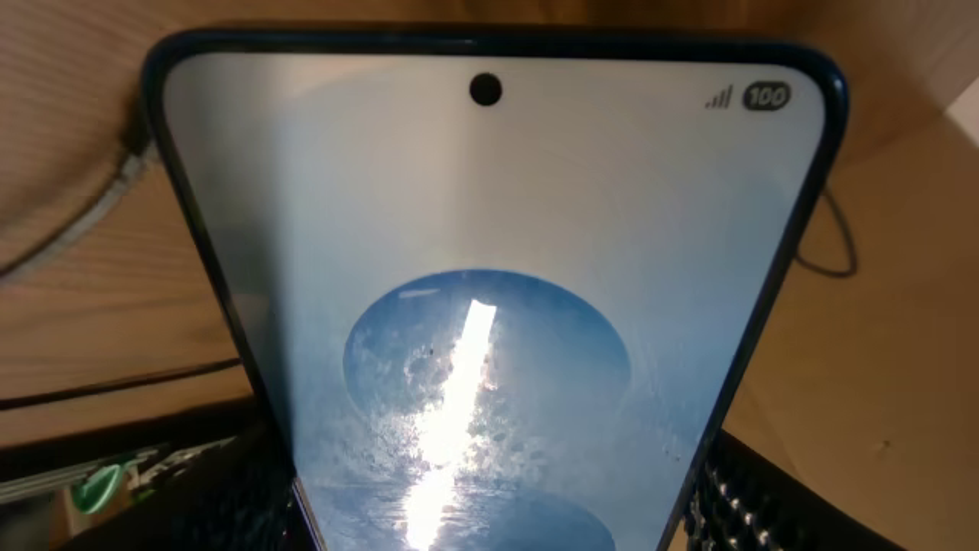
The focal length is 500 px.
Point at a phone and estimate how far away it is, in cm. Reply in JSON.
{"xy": [497, 208], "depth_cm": 6.6}
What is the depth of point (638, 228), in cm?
6.6
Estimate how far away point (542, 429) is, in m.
0.088
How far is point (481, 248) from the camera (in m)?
0.069
